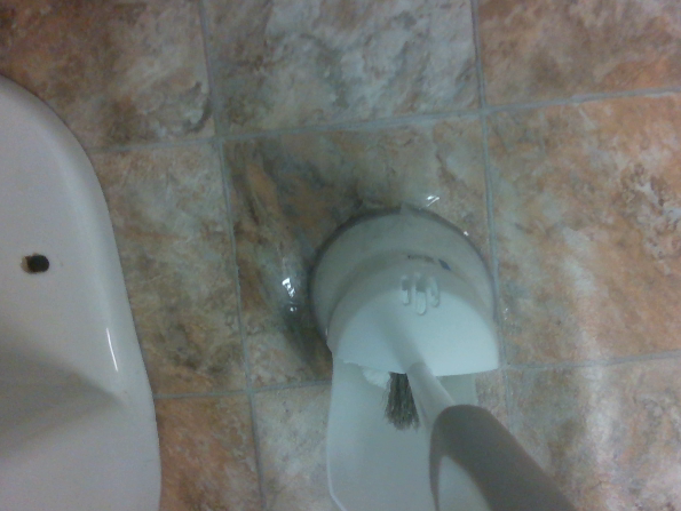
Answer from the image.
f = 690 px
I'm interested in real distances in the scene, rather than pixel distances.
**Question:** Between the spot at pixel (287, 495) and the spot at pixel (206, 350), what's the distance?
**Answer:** 0.132 metres

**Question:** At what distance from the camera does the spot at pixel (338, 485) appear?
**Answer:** 0.394 metres

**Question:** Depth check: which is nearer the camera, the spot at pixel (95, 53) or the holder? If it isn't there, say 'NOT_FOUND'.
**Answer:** the holder

